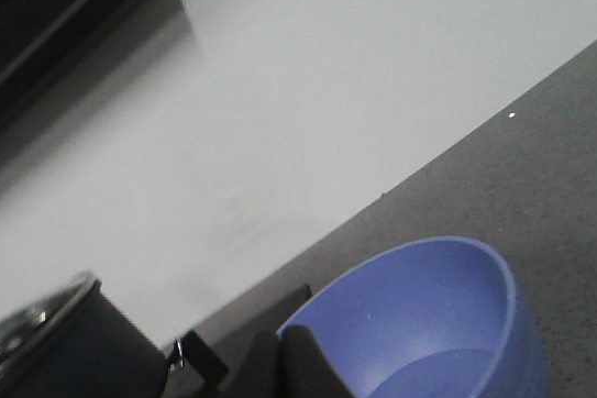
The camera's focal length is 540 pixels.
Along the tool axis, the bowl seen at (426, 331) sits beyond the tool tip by 15.9 centimetres.
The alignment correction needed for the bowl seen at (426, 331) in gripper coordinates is 8.1 centimetres right and 9.1 centimetres down.
